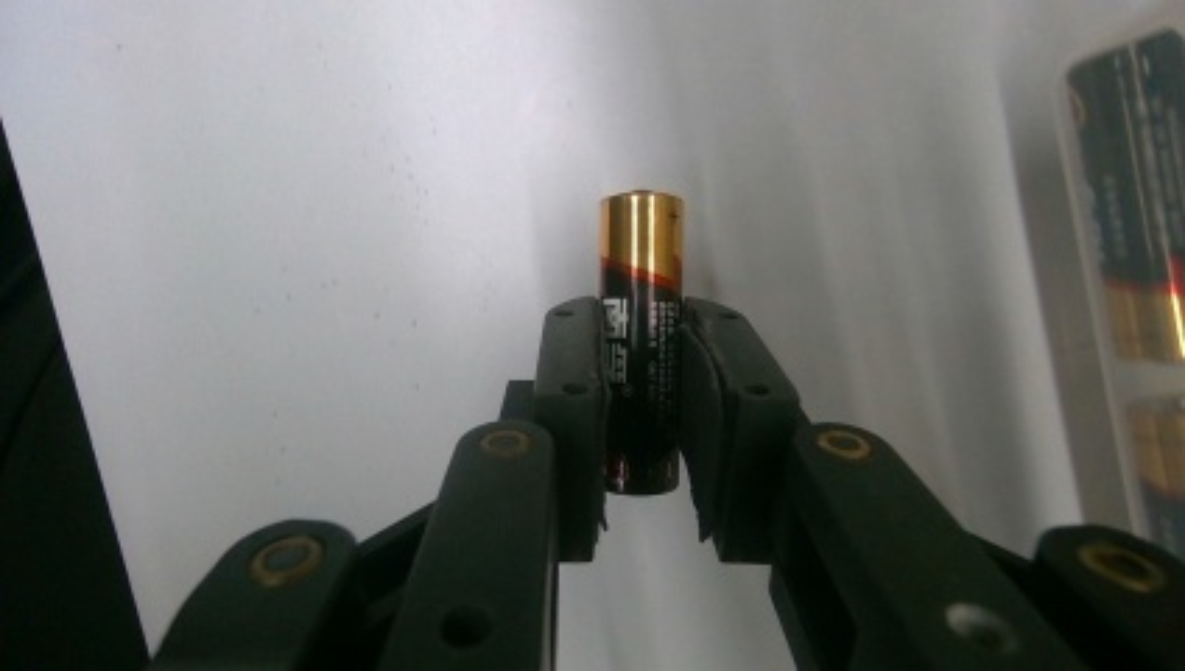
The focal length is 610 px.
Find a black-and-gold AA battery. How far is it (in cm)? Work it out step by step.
Position in the image: (638, 213)
Opposite edges: (642, 191), (642, 493)
Size in pixels = 493 − 191 = 302 px
True size ≈ 4.5 cm
Distance = focal length × true size / size in pixels = 610 × 4.5 / 302 = 9.1 cm
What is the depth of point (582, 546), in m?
0.078
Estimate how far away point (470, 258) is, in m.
0.131
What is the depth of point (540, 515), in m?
0.060
